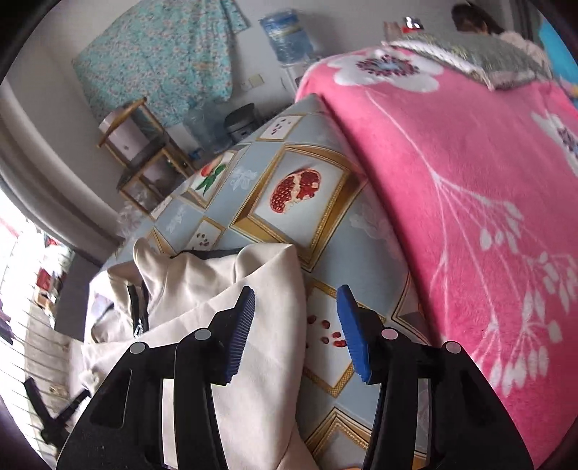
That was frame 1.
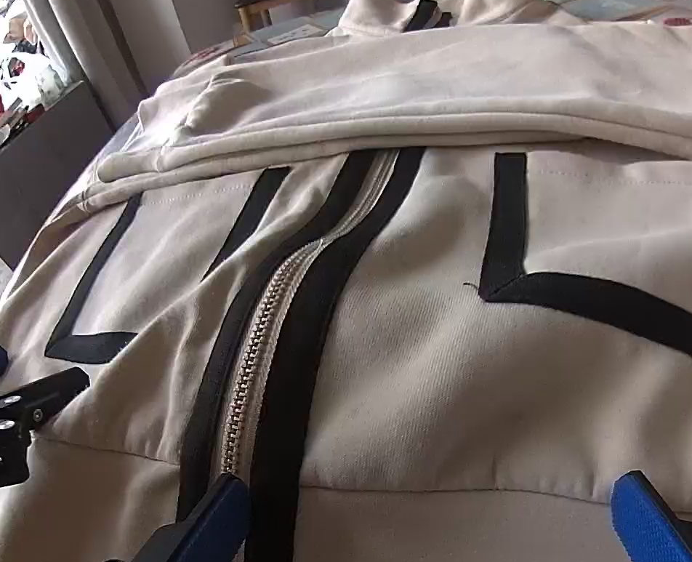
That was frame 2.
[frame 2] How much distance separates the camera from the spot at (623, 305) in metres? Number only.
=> 0.118
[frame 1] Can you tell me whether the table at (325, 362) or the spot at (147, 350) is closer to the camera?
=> spot at (147, 350)
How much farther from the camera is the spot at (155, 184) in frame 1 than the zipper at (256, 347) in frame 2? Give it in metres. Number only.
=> 1.309
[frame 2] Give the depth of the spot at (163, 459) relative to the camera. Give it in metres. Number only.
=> 0.130
